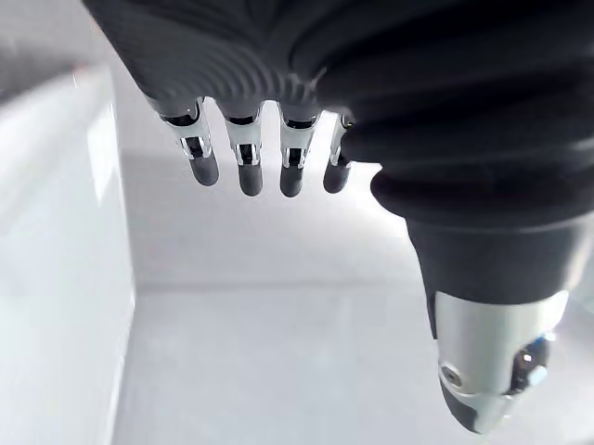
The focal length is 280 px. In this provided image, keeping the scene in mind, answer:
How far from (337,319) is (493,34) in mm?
803

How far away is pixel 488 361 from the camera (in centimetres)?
10.1

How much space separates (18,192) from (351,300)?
807mm

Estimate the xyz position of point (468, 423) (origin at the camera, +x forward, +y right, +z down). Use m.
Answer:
(0.133, 0.078, 0.091)

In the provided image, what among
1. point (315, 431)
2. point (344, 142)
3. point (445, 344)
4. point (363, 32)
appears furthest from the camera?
point (315, 431)

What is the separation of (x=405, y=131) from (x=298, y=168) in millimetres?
138

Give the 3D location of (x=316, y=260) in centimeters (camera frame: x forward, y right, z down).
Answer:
(86.0, 4.0, 9.1)

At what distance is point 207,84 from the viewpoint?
0.259 feet

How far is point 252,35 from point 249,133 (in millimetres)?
89

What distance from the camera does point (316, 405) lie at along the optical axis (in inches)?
23.41

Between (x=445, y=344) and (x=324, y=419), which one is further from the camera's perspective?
(x=324, y=419)

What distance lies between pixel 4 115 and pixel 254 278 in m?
0.74

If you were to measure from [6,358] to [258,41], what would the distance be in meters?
0.22

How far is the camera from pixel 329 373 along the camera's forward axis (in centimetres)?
66.0

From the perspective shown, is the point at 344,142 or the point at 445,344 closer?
the point at 344,142

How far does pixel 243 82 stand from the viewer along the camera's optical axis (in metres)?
0.07

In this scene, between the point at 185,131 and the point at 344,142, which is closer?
the point at 344,142

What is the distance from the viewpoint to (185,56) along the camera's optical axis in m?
0.07

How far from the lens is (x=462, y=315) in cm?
9.2

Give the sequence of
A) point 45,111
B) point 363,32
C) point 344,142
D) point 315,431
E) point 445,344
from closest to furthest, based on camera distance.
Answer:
point 363,32 < point 344,142 < point 445,344 < point 45,111 < point 315,431

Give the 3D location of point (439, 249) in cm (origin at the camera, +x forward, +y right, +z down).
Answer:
(7.9, 3.8, 0.5)

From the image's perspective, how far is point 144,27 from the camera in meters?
0.06

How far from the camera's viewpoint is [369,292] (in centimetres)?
91.9
